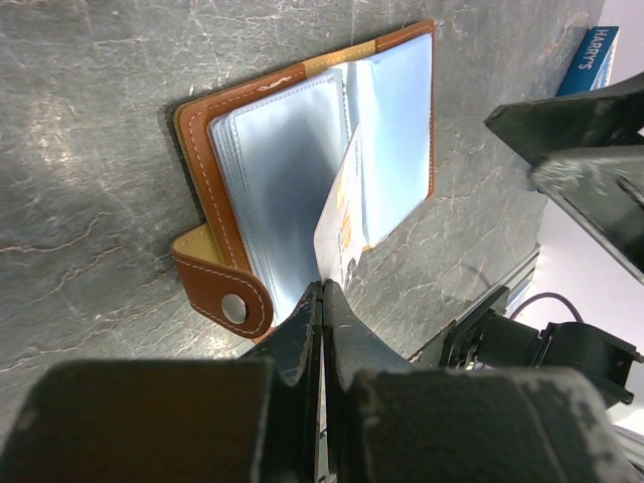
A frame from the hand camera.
What's the distance to pixel (490, 242) from the camera position? In mm, please.
Answer: ~436 mm.
Check if pixel (154, 23) is closer to camera than pixel (349, 230). Return a boolean.
Answer: True
Pixel (183, 318) — depth? In mm, please.
Answer: ~144 mm.
Pixel (507, 57): less than 730 mm from camera? Return a boolean.
Answer: True
